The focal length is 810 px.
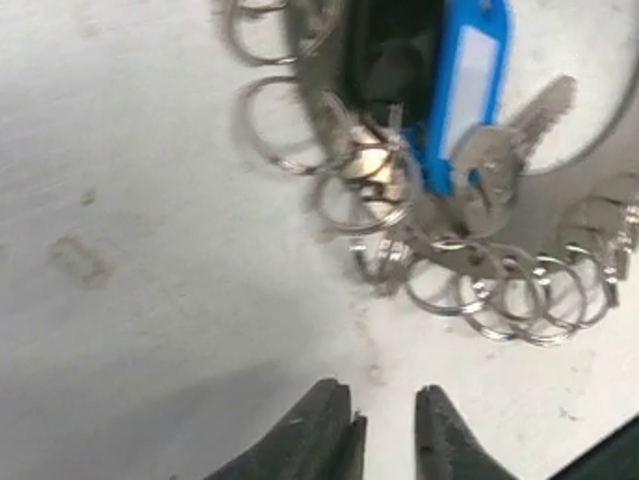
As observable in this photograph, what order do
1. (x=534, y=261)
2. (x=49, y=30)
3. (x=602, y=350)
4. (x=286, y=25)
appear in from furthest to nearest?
(x=602, y=350)
(x=534, y=261)
(x=286, y=25)
(x=49, y=30)

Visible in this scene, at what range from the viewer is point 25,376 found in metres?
0.150

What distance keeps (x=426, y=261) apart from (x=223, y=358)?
5.4 centimetres

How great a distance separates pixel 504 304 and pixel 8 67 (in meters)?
0.126

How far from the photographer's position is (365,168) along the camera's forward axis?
179mm

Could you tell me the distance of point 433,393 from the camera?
13.6 cm

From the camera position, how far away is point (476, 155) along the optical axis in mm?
188

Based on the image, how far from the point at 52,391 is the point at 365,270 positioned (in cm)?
7.0

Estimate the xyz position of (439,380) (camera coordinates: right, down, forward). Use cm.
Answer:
(3.1, 3.5, 19.9)

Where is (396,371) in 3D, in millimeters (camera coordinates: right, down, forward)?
(19, 32, 192)

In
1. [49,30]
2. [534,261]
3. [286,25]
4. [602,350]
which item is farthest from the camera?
[602,350]

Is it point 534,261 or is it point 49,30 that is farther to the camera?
point 534,261

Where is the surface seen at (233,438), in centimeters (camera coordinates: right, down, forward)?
(-1.8, 4.2, 17.2)

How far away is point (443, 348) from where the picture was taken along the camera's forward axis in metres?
0.198

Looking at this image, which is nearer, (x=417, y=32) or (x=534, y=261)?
(x=417, y=32)

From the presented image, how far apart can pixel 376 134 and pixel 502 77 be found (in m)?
0.037

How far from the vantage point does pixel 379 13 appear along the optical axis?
0.170 metres

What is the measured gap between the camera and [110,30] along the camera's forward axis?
151 mm

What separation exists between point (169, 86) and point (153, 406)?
2.44 inches

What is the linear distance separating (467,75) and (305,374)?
76 millimetres

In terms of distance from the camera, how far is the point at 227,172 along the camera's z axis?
0.540 feet

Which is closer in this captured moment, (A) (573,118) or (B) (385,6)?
(B) (385,6)

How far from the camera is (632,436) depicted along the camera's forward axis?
0.242 meters
